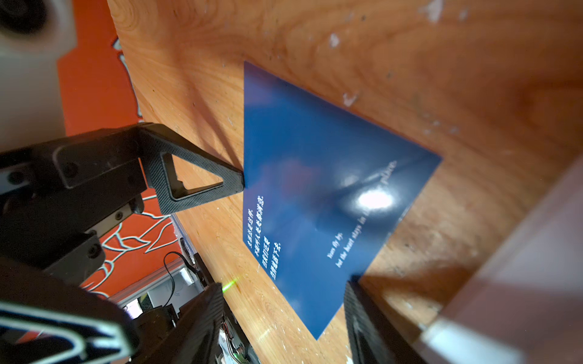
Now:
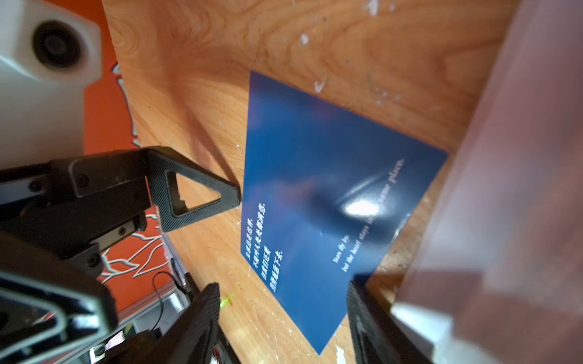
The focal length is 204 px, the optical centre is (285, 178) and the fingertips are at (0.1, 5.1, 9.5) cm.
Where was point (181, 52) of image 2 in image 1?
[185, 36]
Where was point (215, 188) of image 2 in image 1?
[216, 173]
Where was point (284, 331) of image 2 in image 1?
[293, 328]
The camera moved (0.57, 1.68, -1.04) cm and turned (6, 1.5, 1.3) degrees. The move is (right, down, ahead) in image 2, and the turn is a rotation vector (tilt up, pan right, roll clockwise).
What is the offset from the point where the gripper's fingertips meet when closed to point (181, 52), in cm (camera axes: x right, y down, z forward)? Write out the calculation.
Same point in image 1: (185, 36)
Lens distortion: small
With the camera's turn undone = (185, 36) rotated by (-6, -1.5, -1.3) degrees = (182, 66)
Parallax in y = 66 − 52 = 14 px
Pixels from centre = 66 − 178 = -112 px
Depth = (focal length × move down − pixels from centre × move ahead) / parallax = (204 × 1.68 − (-112) × (-1.04)) / 14 = (342.72 − 116.48) / 14 = 226.24 / 14 = 16.2 cm
Right of the camera ≈ -8.3 cm
Down from the camera ≈ -9.4 cm
From the fingertips = (right, down, depth) − fingertips = (-8.3, -9.4, 16.2) − (0.1, 5.1, 9.5) = (-8.4, -14.5, 6.7) cm
Would closing now pinch that exact spot? no
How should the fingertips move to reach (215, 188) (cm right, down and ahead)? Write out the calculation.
Same point in image 1: (216, 173)
Lens distortion: small
With the camera's turn undone = (216, 173) rotated by (-6, -1.5, -1.3) degrees = (210, 196)
Parallax in y = 196 − 188 = 8 px, too small to triangulate
Estimated depth ≈ 16.0 cm
Right of the camera = (x − centre x) × depth / focal length = (215 − 285) × 16.0 / 204 = -5.5 cm
Down from the camera = (y − centre y) × depth / focal length = (188 − 178) × 16.0 / 204 = 0.8 cm
From the fingertips = (right, down, depth) − fingertips = (-5.5, 0.8, 16.0) − (0.1, 5.1, 9.5) = (-5.6, -4.3, 6.5) cm
Would closing now pinch that exact spot? no
